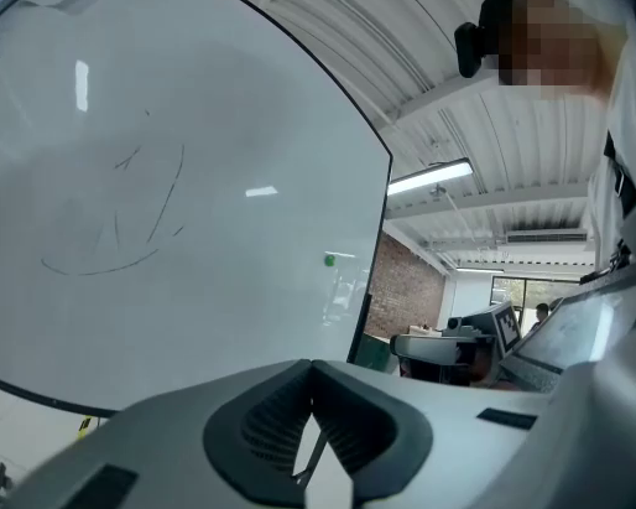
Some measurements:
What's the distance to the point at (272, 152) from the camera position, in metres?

0.361

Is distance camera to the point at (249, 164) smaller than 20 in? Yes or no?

Yes

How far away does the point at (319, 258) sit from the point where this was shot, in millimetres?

469

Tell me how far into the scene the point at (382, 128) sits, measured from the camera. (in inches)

65.1

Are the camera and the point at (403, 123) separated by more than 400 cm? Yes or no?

No

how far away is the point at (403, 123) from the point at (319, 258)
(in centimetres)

184.8

